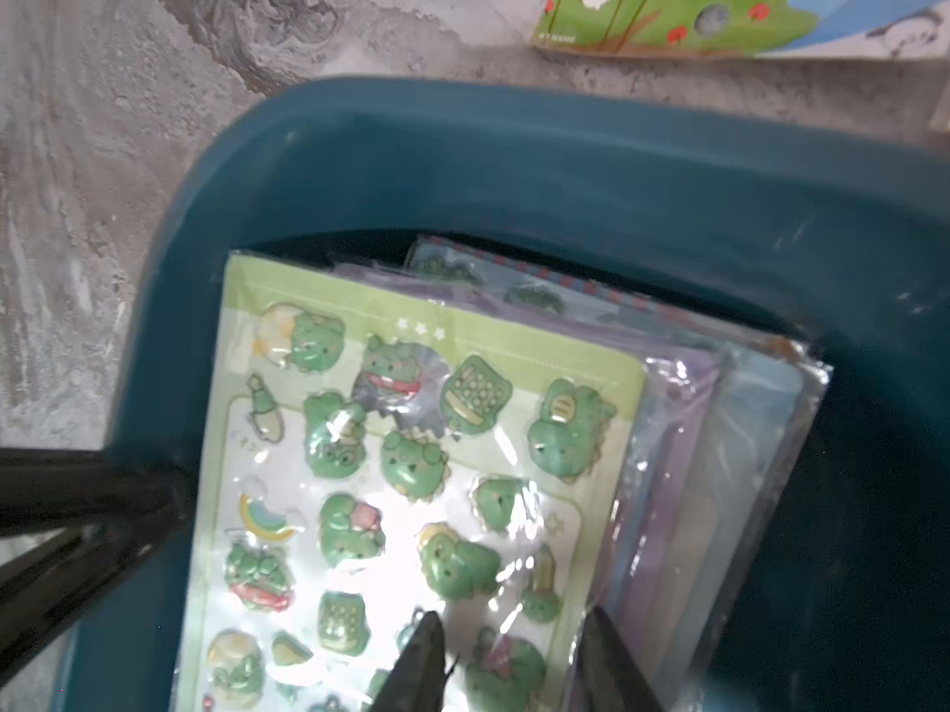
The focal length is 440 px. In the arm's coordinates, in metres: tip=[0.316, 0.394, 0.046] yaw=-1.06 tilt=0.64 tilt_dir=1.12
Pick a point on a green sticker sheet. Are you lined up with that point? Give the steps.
Green sticker sheet: at (417, 434)
Where the gripper would land, going straight down: (521, 637)
Error right in the image ≈ -0.019 m
Error up in the image ≈ 0.040 m
Image right, in the arm's axes = (cos(yaw), sin(yaw)) = (cos(-1.06), sin(-1.06)) = (0.489, -0.872)
Image up, in the arm's axes = (-sin(yaw), cos(yaw)) = (0.872, 0.489)
Move = error right * image right + error up * image up = -0.019 * (0.489, -0.872) + 0.040 * (0.872, 0.489) = (0.026, 0.036) m
New position = tip + move = (0.316, 0.394) + (0.026, 0.036) = (0.342, 0.430) m
Distance to move = sqrt(0.026^2 + 0.036^2) = 0.044 m
Lined up (within 0.02 m)? 0.044 >= 0.02, so no
